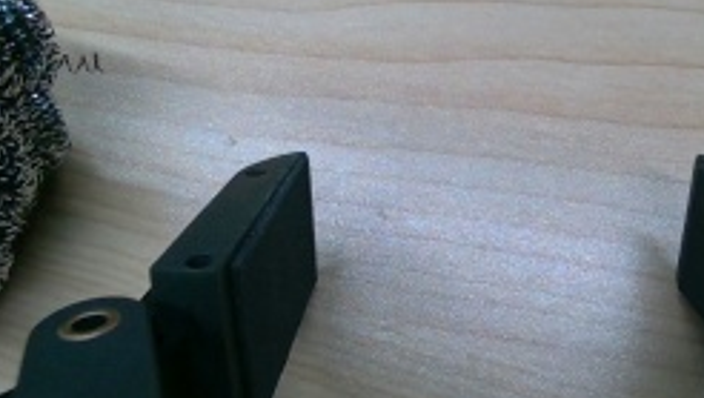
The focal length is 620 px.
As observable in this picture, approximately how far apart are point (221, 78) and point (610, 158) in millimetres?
79

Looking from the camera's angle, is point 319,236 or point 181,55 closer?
point 319,236

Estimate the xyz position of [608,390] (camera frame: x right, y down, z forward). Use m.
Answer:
(0.041, 0.031, 0.095)

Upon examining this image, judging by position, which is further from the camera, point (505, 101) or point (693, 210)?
point (505, 101)

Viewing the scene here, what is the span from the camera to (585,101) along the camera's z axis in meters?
0.119

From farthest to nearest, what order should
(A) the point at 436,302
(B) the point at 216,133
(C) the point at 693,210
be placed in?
(B) the point at 216,133 → (A) the point at 436,302 → (C) the point at 693,210

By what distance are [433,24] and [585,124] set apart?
0.129 ft

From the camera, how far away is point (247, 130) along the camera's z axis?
0.125 meters

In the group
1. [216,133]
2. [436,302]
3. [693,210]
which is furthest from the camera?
[216,133]

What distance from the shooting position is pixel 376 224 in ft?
0.370

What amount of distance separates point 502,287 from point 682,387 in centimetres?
3.3

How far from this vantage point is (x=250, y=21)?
13.8cm

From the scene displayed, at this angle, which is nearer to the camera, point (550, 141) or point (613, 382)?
point (613, 382)

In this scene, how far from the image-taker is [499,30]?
129mm

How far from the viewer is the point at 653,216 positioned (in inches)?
4.18

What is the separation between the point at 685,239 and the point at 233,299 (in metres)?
0.066

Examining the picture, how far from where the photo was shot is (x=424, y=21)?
0.132m

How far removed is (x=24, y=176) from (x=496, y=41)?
88mm

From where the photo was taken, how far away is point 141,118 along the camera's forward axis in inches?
5.09

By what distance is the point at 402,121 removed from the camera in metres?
0.122

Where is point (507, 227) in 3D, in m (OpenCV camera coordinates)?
(0.028, 0.005, 0.109)

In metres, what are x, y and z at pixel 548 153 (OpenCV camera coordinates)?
(0.037, -0.009, 0.114)
